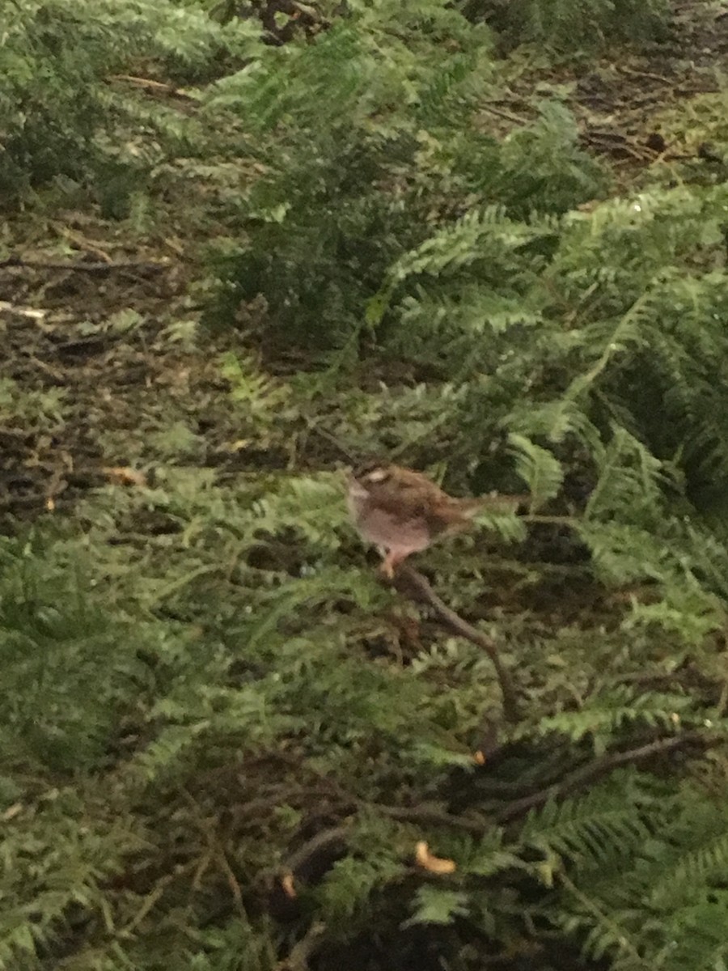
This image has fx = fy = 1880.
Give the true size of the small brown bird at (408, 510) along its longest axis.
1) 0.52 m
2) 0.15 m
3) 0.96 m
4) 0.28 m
2

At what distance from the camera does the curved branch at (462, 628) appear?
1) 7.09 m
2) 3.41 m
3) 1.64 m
3

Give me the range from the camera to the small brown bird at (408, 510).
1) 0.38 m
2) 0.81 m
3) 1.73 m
3

